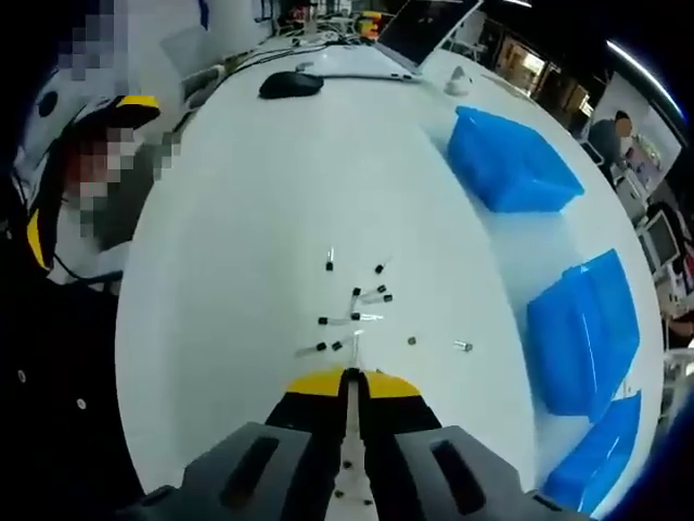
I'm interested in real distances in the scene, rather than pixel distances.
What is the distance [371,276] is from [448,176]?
0.452 ft

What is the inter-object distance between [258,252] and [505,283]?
0.628 feet

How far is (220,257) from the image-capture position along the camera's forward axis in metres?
0.147

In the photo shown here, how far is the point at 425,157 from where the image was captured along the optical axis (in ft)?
0.701

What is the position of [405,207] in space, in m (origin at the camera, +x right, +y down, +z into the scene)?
(0.043, -0.044, 0.179)

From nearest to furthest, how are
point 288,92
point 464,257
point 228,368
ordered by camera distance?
point 228,368, point 464,257, point 288,92

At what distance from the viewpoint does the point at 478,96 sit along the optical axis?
374mm

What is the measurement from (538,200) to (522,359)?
0.542ft

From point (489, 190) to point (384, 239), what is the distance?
0.121 metres

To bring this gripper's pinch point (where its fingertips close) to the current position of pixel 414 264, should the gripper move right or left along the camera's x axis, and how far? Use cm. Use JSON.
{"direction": "right", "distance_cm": 3.2}

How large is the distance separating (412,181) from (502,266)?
0.109 m

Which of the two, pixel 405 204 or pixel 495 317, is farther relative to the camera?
pixel 405 204

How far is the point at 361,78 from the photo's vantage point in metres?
0.322

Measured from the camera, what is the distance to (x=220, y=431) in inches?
3.73

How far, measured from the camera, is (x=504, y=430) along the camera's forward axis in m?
0.102

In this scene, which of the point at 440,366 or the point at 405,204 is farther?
the point at 405,204

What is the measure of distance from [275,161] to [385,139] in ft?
0.388

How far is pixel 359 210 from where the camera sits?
0.173 meters

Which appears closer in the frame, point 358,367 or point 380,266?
point 358,367

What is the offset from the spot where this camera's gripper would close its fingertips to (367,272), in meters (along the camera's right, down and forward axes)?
(-0.002, -0.048, 0.023)

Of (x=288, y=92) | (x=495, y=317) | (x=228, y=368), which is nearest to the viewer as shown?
(x=228, y=368)

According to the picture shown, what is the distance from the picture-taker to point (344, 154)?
0.204 m

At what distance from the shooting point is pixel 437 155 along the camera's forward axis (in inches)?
8.60

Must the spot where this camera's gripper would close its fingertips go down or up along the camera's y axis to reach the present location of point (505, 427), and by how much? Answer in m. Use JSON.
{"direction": "down", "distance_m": 0.063}

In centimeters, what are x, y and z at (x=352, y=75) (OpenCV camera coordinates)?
(0.1, -34.4, 31.8)

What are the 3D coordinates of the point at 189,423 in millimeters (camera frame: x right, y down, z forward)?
(-107, 106, 92)

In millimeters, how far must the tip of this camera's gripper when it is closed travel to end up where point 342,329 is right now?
24
